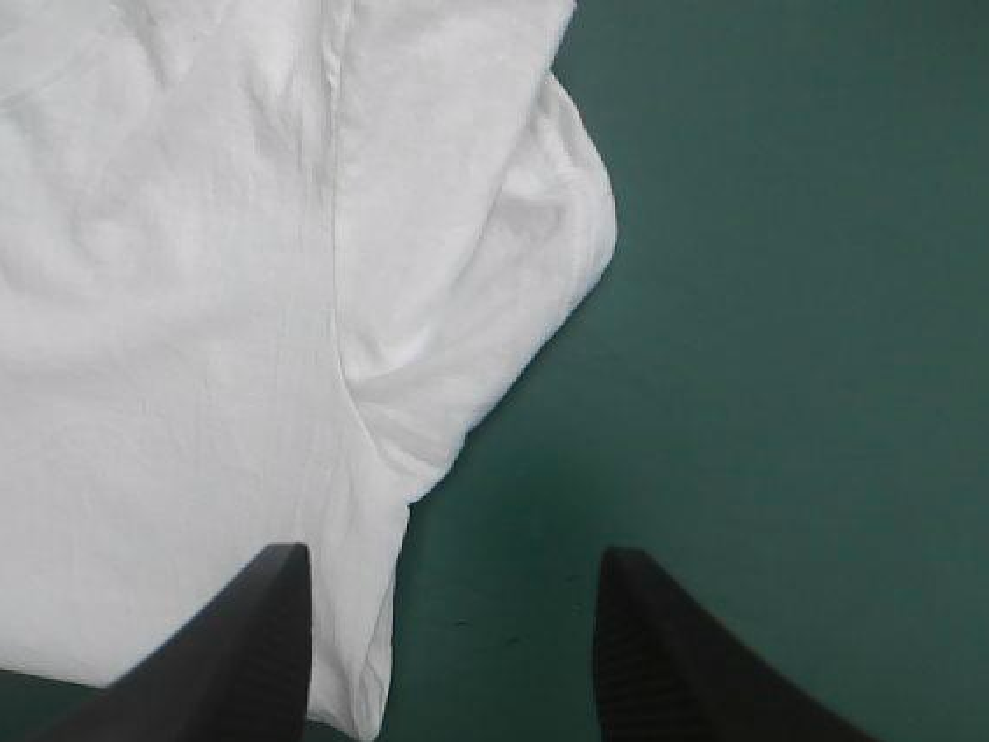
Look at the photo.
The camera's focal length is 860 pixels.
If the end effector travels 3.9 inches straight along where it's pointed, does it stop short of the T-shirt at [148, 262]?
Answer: Yep.
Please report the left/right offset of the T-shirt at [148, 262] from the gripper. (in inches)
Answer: Left: 4.5 inches.
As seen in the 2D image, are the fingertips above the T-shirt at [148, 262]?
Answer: Nope.
